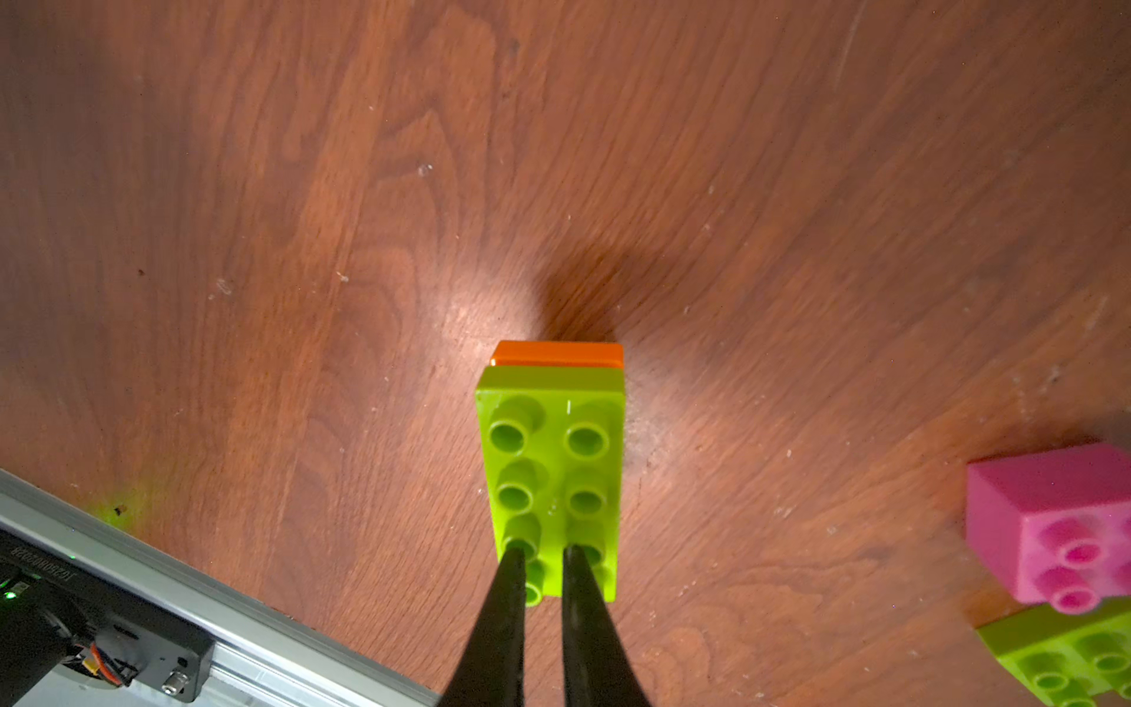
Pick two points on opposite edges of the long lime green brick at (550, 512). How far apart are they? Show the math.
Actual span ~ 5.7 cm
Edges: (550, 367), (550, 595)
Apparent span = 595 - 367 = 228 px
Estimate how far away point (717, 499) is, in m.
0.136
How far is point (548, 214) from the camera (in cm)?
10.7
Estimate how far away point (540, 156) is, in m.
0.102
